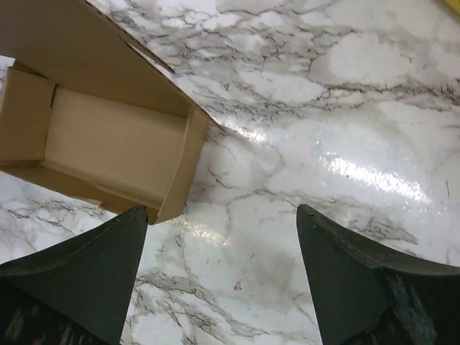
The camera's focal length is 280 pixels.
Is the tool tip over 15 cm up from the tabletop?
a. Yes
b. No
b. No

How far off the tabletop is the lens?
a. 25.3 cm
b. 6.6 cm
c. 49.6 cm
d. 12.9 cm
a. 25.3 cm

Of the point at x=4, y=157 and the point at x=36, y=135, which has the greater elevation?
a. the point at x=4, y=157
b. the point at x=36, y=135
a. the point at x=4, y=157

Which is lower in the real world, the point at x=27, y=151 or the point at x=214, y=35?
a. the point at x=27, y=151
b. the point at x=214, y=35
b. the point at x=214, y=35

